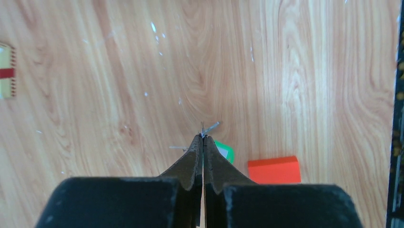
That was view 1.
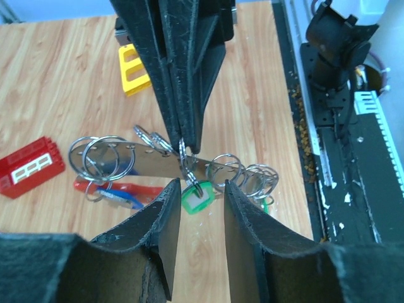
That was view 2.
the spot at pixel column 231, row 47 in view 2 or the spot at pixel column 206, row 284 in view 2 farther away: The spot at pixel column 231, row 47 in view 2
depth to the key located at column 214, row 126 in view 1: 223 mm
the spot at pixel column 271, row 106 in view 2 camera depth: 498 mm
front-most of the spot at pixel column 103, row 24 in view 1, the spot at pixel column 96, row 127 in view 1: The spot at pixel column 103, row 24 in view 1
